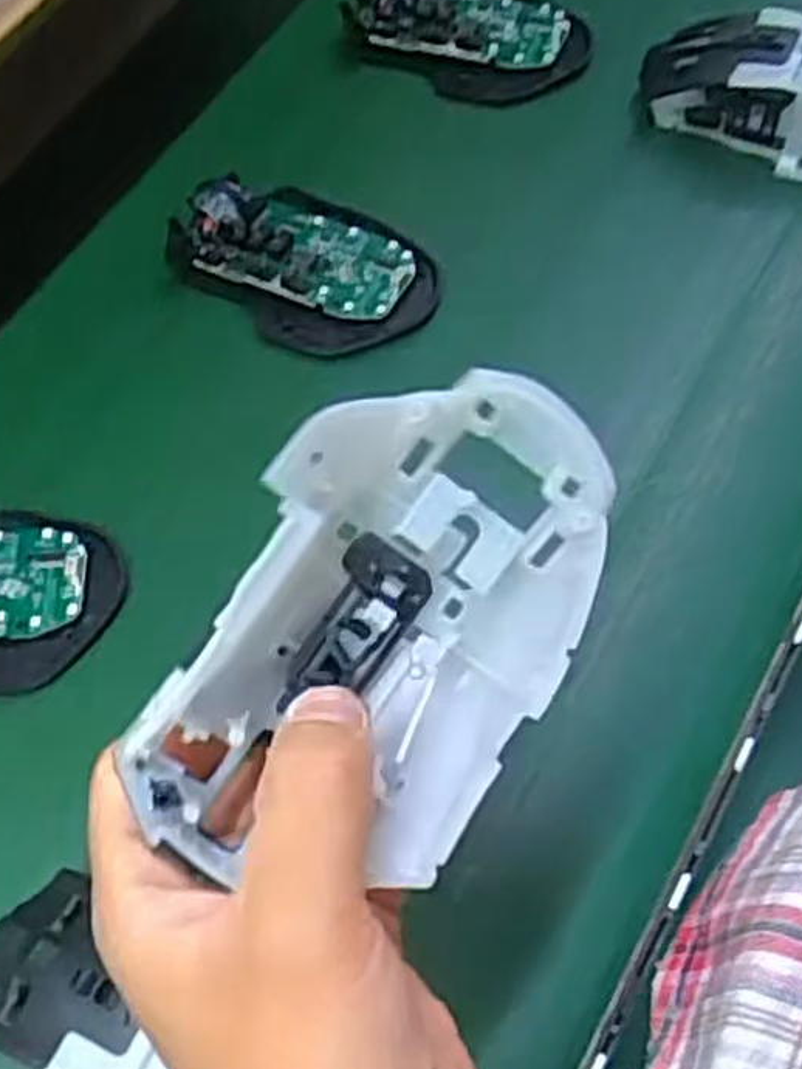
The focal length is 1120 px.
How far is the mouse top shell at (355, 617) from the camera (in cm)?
23.0
